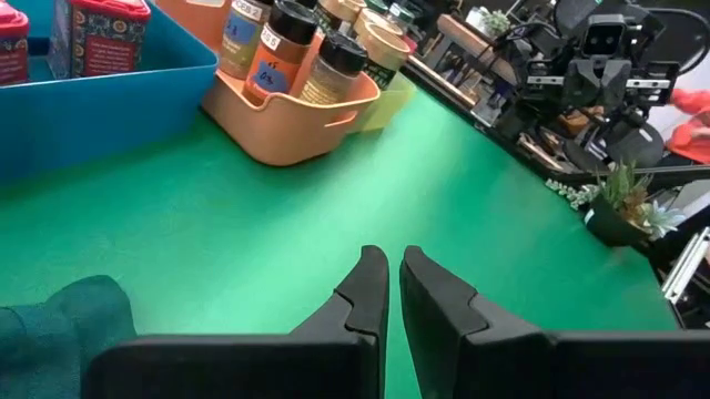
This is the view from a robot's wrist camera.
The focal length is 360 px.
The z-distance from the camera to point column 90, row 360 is fifteen centimetres.
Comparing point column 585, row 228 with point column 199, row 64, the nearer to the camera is point column 199, row 64.
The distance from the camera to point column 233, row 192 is twenty-eight centimetres.
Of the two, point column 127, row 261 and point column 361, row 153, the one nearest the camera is point column 127, row 261.
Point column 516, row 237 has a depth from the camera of forty-nine centimetres.
